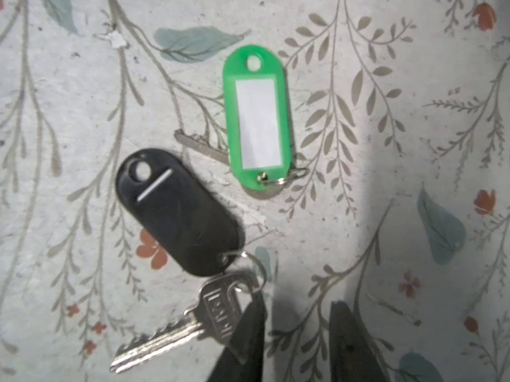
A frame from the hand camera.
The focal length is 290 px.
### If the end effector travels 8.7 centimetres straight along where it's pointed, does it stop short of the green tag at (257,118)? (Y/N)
N

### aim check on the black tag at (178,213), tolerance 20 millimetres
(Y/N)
N

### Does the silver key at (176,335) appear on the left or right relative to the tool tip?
Left

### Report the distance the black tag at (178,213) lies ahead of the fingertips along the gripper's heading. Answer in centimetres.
Approximately 2.0 centimetres

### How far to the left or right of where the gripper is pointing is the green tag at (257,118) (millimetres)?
13 millimetres left

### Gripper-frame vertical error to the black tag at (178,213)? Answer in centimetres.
2.4 centimetres up

